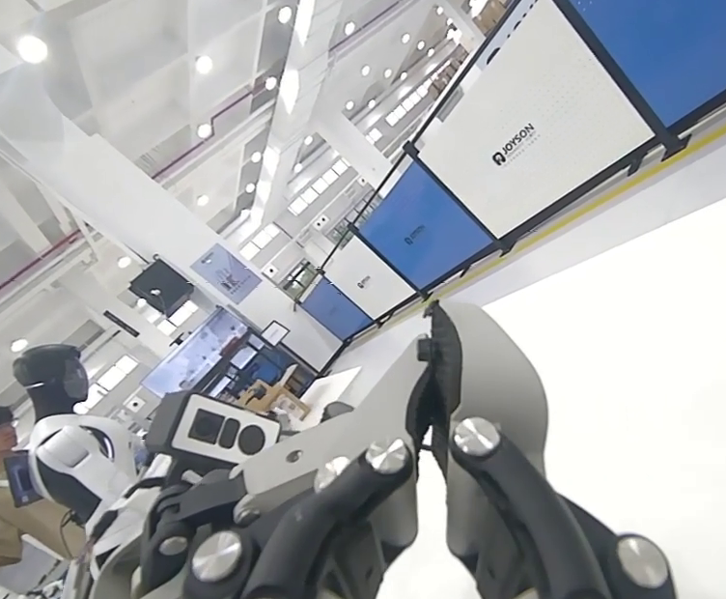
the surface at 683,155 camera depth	1.81 meters
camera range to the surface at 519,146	2.43 meters
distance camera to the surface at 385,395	0.12 meters
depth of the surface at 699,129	1.81 meters
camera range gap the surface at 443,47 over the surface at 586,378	5.96 meters
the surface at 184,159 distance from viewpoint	5.83 meters
